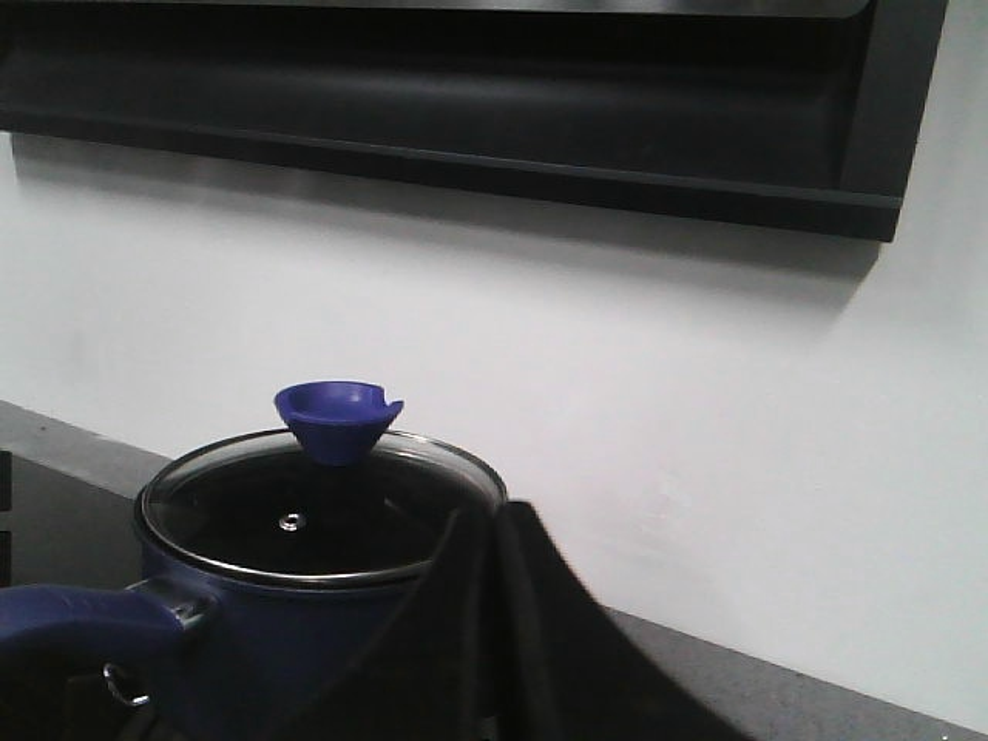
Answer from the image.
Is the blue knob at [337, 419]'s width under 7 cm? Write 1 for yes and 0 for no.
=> 1
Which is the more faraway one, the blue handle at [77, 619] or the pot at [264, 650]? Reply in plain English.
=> Farther: the pot
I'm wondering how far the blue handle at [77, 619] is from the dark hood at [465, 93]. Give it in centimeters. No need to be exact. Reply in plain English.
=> About 44 cm.
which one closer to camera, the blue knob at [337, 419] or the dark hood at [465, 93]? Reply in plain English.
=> The blue knob, it seems.
